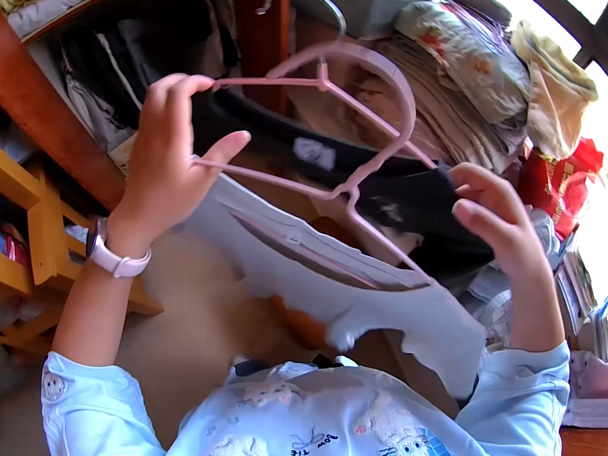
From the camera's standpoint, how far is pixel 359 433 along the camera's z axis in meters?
0.22

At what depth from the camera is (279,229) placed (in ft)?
0.90

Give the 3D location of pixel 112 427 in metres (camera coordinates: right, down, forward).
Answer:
(-0.164, 0.173, 0.177)

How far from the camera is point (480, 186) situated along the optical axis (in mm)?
208

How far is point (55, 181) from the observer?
0.75 meters

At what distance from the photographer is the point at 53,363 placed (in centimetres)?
18.4

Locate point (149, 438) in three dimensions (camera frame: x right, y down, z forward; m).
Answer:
(-0.153, 0.214, 0.218)

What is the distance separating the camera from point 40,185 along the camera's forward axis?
0.62 meters

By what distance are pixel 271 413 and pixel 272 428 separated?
0.083 feet

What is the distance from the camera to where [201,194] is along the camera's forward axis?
223 mm

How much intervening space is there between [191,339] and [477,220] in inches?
62.31

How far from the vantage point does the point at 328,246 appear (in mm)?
263

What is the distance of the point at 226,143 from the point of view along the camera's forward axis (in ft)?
0.74

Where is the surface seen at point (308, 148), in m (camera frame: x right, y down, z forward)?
(0.006, -0.081, 0.295)

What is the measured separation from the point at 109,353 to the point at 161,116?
0.23m
